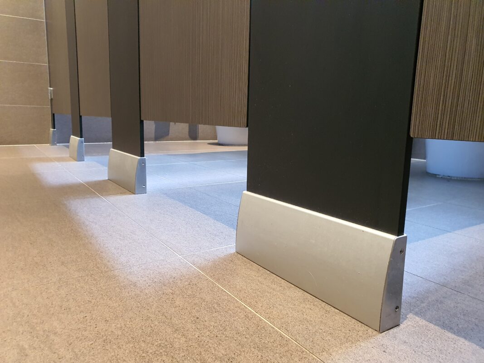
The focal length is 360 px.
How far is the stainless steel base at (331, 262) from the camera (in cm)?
56.6
